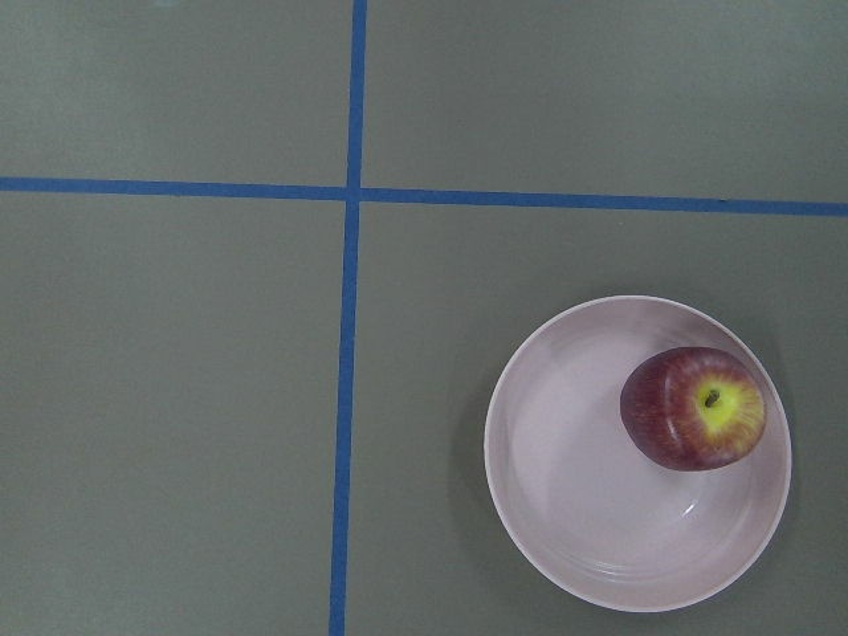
How about the apple near (692, 408), does it exceed 170 millimeters across? (Y/N)
N

